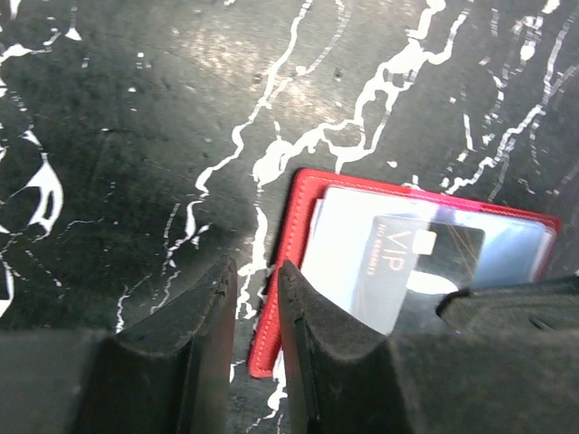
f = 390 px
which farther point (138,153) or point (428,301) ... Point (428,301).
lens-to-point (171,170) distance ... 15.1 cm.
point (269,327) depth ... 18.6 cm.
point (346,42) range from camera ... 15.9 cm.
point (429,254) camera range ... 20.1 cm.
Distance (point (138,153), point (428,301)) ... 16.0 cm.
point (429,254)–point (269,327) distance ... 8.8 cm.
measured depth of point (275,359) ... 19.3 cm.
